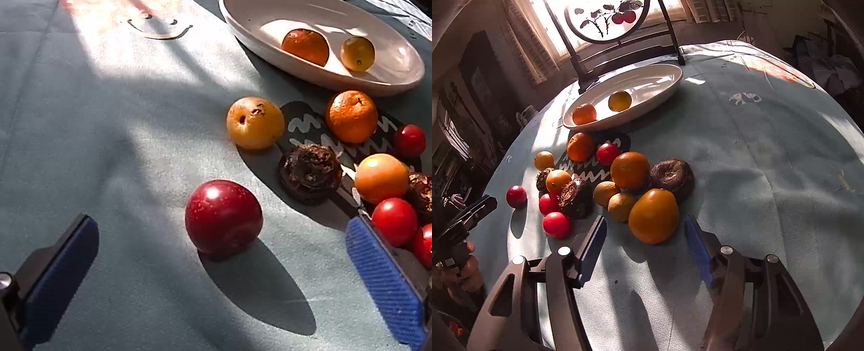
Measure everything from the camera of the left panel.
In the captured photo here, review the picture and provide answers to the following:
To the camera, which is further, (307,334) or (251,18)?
(251,18)

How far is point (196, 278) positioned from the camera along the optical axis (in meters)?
0.156

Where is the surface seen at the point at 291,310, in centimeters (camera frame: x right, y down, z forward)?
(3.8, 7.3, 15.2)

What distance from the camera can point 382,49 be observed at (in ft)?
1.174

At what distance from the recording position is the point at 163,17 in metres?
0.327

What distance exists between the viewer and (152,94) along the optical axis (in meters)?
0.238

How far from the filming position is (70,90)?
8.79 inches

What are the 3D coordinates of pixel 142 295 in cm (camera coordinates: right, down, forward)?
(-3.6, 6.1, 14.7)

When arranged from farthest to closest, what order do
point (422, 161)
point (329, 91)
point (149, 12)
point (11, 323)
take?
1. point (149, 12)
2. point (329, 91)
3. point (422, 161)
4. point (11, 323)

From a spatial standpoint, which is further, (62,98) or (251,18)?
(251,18)

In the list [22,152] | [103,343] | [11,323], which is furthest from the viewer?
[22,152]

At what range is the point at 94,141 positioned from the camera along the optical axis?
0.654 feet

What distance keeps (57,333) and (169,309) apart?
58mm

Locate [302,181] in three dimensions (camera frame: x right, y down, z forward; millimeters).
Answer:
(53, 4, 190)

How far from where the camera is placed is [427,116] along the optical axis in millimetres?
288

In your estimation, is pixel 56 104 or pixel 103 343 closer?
pixel 103 343

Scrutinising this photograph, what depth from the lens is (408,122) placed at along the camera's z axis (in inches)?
10.81

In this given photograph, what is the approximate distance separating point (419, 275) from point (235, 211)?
9.1 centimetres

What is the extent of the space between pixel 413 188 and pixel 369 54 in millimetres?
166

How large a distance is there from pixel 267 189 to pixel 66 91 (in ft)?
0.556

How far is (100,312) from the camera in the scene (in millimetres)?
137

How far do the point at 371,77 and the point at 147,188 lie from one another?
0.874 ft

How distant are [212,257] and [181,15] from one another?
290 millimetres
